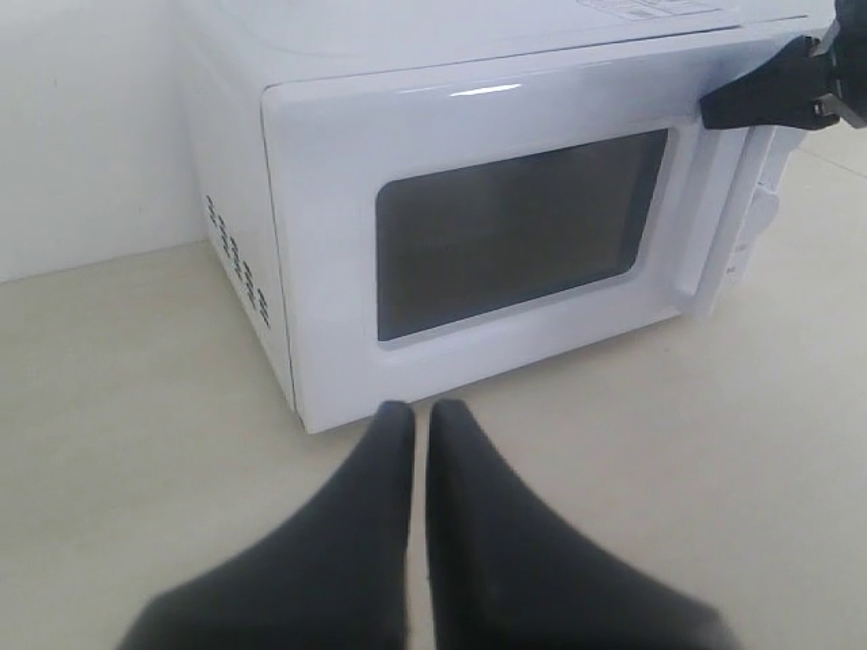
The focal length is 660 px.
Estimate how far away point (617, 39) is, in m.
0.403
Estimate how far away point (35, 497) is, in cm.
41.9
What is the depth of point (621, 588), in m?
0.060
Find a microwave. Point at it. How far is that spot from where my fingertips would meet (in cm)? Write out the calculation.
Where the fingertips would meet: at (440, 472), depth ≈ 12.0 cm
Microwave: at (340, 203), depth ≈ 35.4 cm
Forward = object depth − fingertip depth = 35.4 − 12.0 = 23.4 cm
Right of the fingertips ≈ -5.0 cm
Down from the fingertips ≈ -8.0 cm
Total distance = √(forward² + right² + down²) = √(23.4² + (-5.0)² + (-8.0)²) = 25.2 cm
